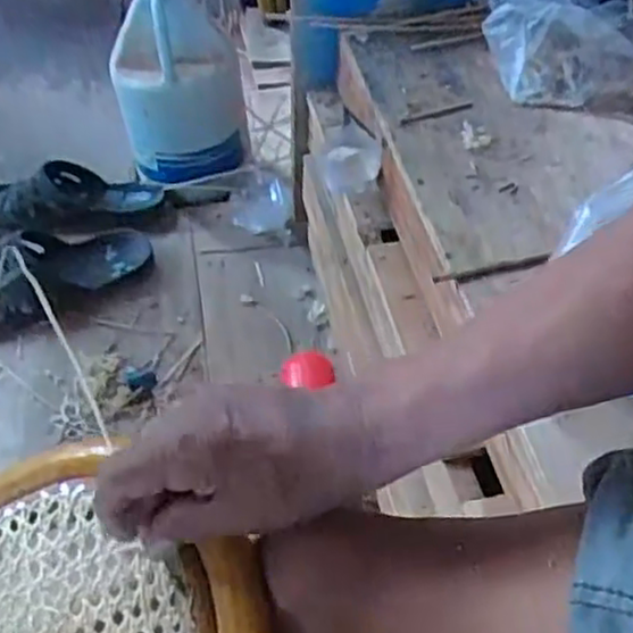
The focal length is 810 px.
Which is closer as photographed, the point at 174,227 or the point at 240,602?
the point at 240,602

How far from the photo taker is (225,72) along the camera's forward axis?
36.22 inches

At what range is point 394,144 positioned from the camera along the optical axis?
64.2 cm

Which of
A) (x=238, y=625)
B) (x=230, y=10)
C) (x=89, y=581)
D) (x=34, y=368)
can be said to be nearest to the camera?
(x=238, y=625)

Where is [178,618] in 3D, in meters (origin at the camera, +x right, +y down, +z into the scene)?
(-0.062, 0.137, 0.365)

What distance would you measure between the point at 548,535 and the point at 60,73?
3.718 ft

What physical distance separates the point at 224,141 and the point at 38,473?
591mm

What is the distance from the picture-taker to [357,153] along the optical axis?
26.51 inches

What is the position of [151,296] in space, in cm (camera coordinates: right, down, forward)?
(-18.8, -2.3, 91.9)

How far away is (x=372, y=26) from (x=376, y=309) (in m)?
0.276

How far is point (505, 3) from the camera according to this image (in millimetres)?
696

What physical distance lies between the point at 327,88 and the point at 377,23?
0.249ft

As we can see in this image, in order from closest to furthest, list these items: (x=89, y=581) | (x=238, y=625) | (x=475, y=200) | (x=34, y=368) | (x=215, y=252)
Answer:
(x=238, y=625) < (x=89, y=581) < (x=475, y=200) < (x=34, y=368) < (x=215, y=252)

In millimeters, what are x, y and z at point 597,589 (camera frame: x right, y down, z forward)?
(110, 107, 319)

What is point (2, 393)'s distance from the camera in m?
0.841

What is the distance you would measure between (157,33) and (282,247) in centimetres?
28.3

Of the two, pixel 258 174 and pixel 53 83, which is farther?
pixel 53 83

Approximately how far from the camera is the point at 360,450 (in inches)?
13.36

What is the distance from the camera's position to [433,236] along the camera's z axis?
58.2cm

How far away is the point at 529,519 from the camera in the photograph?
38.4cm

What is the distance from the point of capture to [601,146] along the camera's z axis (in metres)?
0.663

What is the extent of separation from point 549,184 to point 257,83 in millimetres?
714

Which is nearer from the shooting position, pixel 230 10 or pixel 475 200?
pixel 475 200
